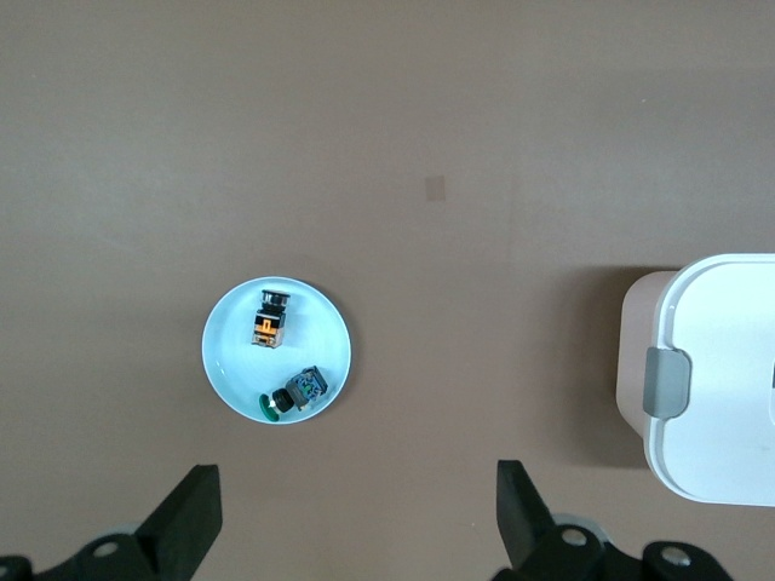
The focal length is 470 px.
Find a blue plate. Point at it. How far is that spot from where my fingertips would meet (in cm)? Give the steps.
Where the fingertips would meet: at (361, 472), depth ≈ 16.4 cm
Blue plate: at (244, 369), depth ≈ 59.5 cm
Ahead = object depth - fingertip depth = 59.5 - 16.4 = 43.1 cm
Right of the fingertips ≈ -17.7 cm
Down from the fingertips ≈ 3.2 cm
Total distance = sqrt(ahead^2 + right^2 + down^2) = sqrt(43.1^2 + (-17.7)^2 + 3.2^2) = 46.7 cm
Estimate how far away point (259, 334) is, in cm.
55.2
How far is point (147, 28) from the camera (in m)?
0.56
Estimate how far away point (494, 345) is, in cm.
58.4
